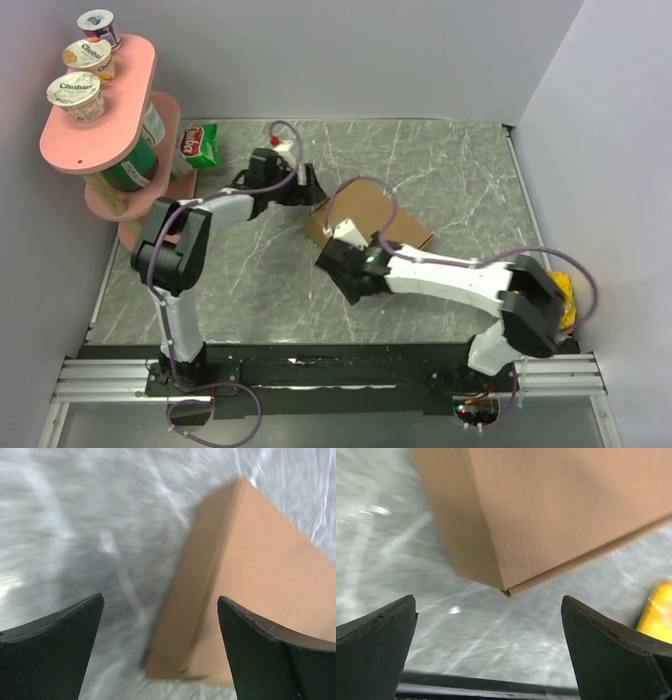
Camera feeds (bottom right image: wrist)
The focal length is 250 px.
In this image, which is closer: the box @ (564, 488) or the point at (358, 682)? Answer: The point at (358, 682).
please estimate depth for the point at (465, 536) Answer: 169 mm.
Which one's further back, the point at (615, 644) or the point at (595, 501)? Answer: The point at (595, 501).
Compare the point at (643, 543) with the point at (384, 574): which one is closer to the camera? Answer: The point at (384, 574).
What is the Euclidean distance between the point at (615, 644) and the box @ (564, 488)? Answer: 102 mm.
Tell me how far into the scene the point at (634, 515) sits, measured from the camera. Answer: 192 mm.
